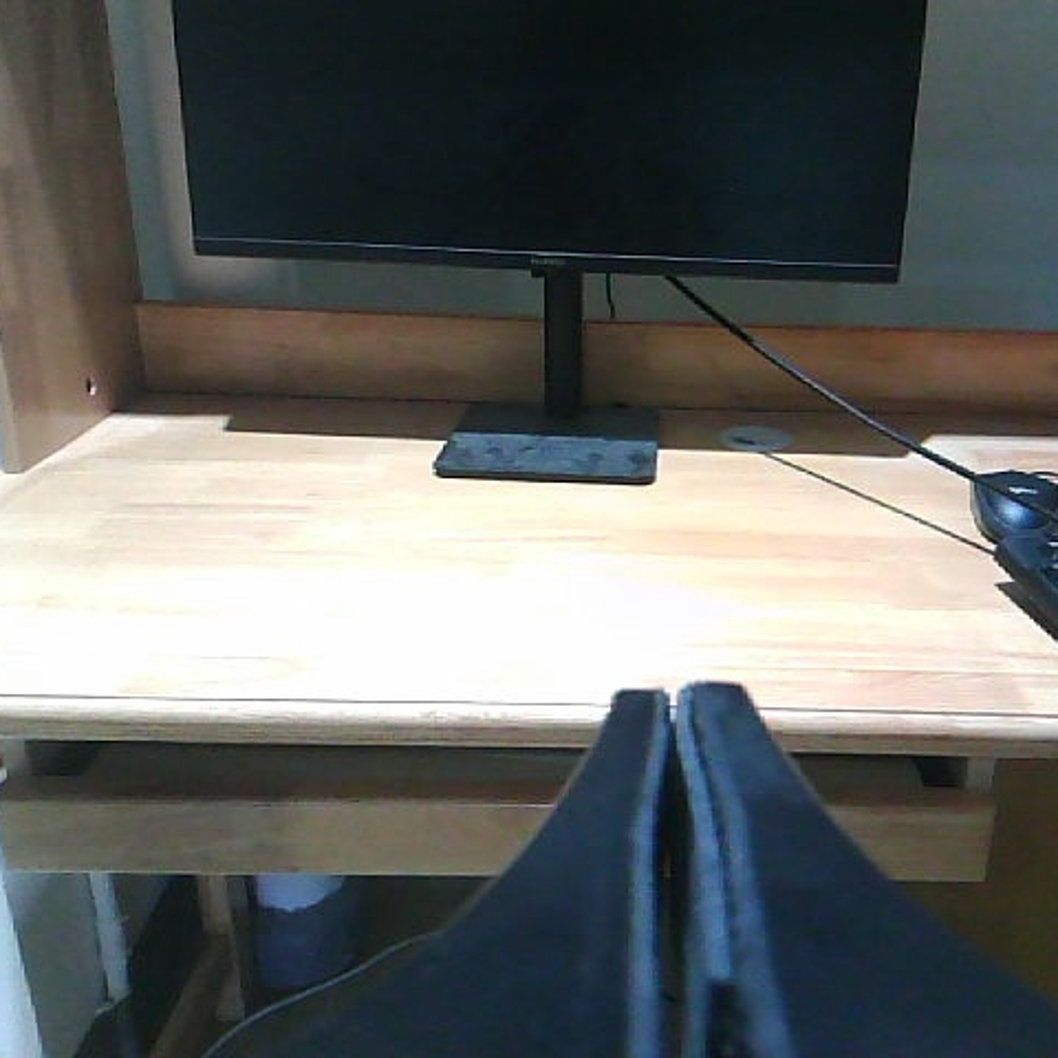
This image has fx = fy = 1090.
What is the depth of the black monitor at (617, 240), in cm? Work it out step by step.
Physical size ≈ 53.6 cm
Endpoints: (195, 240), (900, 240)
Size in the image = 900 - 195 = 705 px
Distance from the camera = focal length × physical size / size in the image = 1090 × 53.6 / 705 = 82.9 cm
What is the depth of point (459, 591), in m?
0.673
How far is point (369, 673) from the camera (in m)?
0.582
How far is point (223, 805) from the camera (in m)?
0.581
